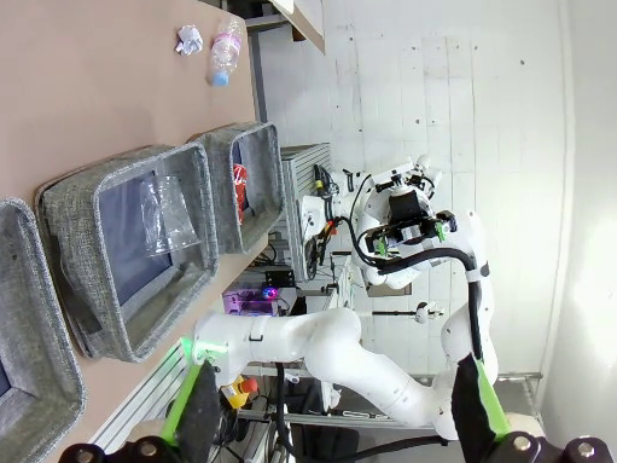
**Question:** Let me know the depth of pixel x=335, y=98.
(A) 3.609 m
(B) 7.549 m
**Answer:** A

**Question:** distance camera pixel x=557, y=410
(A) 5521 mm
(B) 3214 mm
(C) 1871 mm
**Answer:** B

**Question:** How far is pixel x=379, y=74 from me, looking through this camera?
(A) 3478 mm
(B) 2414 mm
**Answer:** A

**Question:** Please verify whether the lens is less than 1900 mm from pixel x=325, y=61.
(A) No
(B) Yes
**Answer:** A

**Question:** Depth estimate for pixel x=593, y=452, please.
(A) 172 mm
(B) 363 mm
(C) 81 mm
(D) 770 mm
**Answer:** C

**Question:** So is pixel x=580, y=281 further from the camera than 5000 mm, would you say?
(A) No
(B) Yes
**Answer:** A

